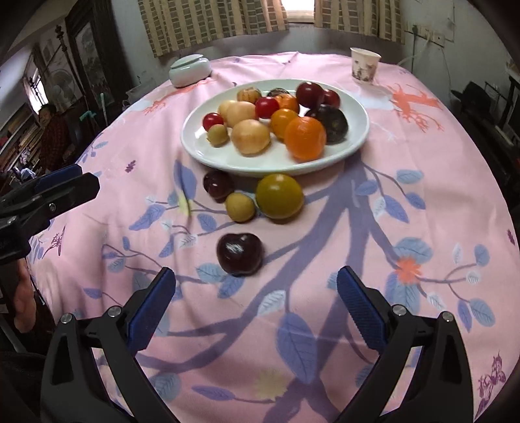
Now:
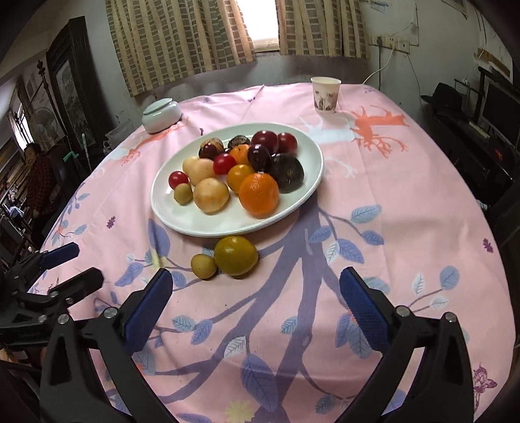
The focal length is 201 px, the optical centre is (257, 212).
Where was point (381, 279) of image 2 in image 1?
[425, 241]
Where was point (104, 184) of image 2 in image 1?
[124, 133]
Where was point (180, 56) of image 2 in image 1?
[210, 18]
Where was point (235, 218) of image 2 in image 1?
[277, 161]
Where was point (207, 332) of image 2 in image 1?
[239, 284]
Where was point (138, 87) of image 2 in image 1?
[163, 48]
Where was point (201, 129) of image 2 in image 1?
[233, 83]
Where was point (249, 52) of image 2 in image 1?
[281, 21]
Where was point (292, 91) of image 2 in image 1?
[327, 60]
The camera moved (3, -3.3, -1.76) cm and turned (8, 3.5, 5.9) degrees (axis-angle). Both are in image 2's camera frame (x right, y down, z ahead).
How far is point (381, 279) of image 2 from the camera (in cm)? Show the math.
Same point in image 1: (425, 241)
Lens distortion: too large to triangulate
Depth by eye ≈ 15.9 cm
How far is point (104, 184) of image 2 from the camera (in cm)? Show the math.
Same point in image 1: (124, 133)
Lens distortion: too large to triangulate
Depth by eye ≈ 39.1 cm
